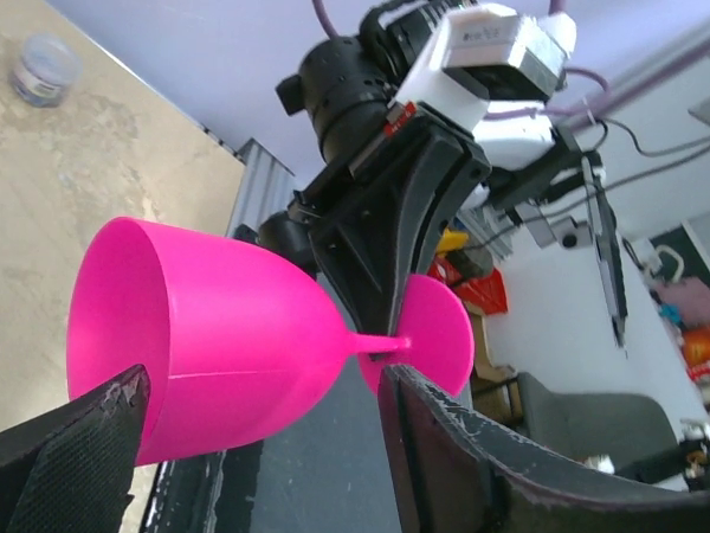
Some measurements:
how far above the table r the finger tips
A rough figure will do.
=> 0.35 m
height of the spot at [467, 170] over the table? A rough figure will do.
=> 0.38 m
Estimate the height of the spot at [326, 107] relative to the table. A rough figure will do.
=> 0.33 m
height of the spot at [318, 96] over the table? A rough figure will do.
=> 0.32 m
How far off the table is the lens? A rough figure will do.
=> 0.45 m
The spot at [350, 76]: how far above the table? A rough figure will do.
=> 0.34 m
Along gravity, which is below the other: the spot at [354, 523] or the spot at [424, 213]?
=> the spot at [354, 523]
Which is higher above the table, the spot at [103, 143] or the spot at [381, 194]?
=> the spot at [381, 194]
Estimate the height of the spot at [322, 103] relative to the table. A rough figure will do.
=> 0.32 m
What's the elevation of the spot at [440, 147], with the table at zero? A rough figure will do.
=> 0.38 m
